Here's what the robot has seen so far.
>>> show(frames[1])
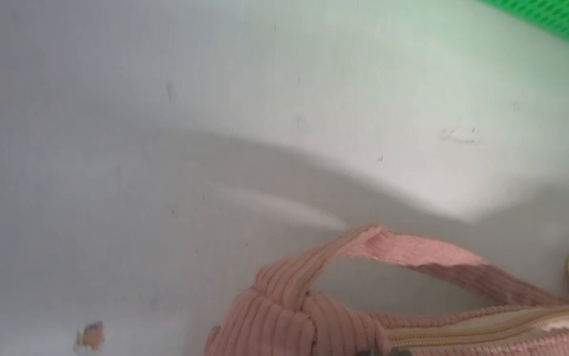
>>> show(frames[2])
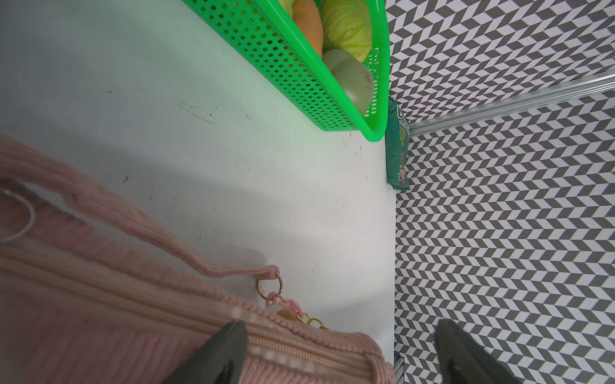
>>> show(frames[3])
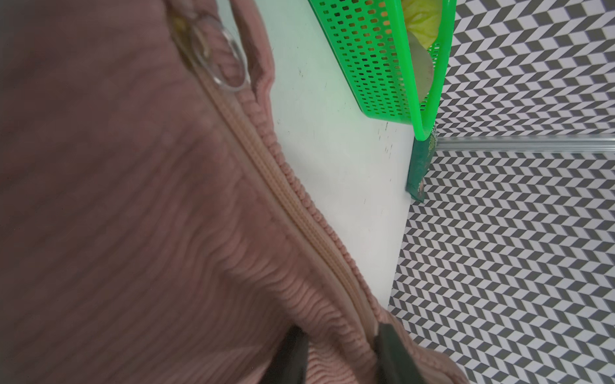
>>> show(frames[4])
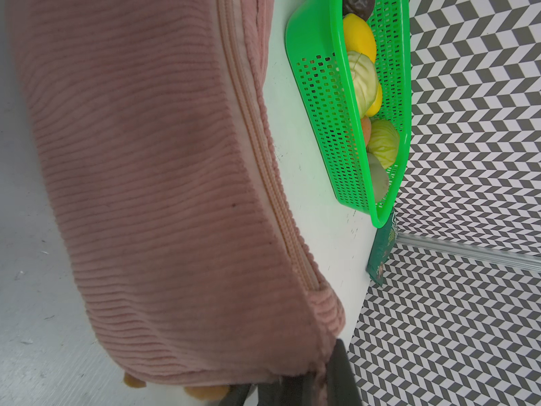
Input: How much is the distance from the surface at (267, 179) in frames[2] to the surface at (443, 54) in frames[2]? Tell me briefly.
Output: Just about 21.1 in.
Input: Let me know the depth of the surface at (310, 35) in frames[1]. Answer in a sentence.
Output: I'd say 6.8 in.
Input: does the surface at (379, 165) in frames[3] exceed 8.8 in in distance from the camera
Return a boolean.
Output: True
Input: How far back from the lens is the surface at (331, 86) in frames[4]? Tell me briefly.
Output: Close to 11.2 in.
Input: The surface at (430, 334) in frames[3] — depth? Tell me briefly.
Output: About 26.2 in from the camera.
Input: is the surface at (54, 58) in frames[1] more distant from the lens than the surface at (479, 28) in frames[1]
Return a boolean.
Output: False
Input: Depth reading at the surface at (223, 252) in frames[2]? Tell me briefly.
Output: 8.7 in.
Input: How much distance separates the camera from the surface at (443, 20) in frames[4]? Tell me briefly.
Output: About 15.4 in.
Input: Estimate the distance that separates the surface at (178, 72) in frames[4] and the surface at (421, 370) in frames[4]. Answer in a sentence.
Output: It comes to 35.9 in.
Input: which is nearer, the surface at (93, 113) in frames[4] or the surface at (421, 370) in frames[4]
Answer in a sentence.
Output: That's the surface at (93, 113) in frames[4].
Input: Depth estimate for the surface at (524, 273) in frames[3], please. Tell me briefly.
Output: 22.9 in or so.
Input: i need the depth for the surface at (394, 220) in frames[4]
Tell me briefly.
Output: Maybe 30.8 in.
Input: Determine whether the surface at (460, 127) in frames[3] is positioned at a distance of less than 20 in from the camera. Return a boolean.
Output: False
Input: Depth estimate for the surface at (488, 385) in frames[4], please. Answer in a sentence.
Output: I'd say 21.8 in.
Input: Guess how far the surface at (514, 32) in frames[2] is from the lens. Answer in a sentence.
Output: The depth is 18.0 in.
